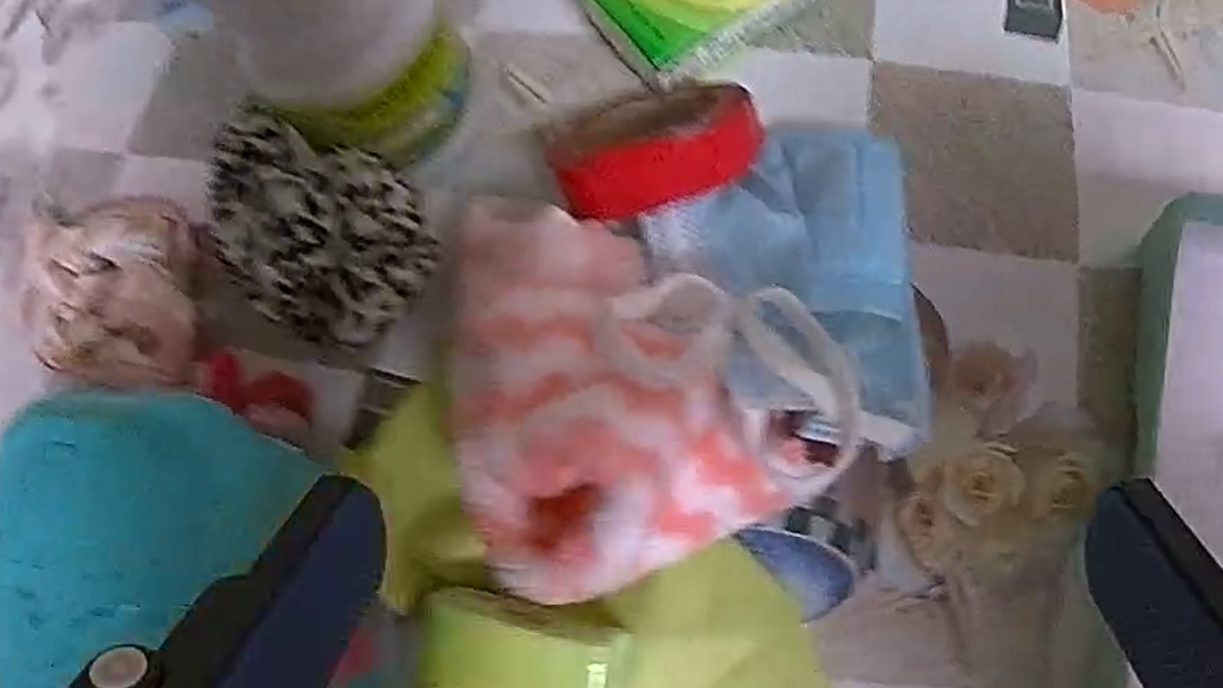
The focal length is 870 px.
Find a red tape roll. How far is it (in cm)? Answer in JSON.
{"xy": [655, 149], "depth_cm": 21.1}
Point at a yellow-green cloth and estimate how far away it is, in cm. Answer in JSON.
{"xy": [733, 684], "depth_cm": 19.5}
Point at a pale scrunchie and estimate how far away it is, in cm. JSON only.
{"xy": [113, 283], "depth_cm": 21.9}
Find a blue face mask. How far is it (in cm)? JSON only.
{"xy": [832, 233], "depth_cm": 20.5}
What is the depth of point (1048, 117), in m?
0.26
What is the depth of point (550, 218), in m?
0.21
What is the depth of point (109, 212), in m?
0.24
